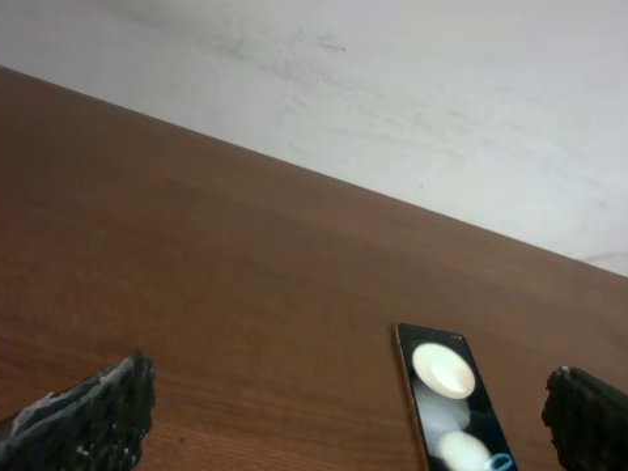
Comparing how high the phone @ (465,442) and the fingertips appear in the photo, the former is lower.
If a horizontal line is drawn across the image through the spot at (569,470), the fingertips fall above it.
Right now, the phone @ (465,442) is 24.7 cm from the gripper tips.
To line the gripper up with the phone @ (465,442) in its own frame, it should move 7.6 cm right and 19.2 cm down.
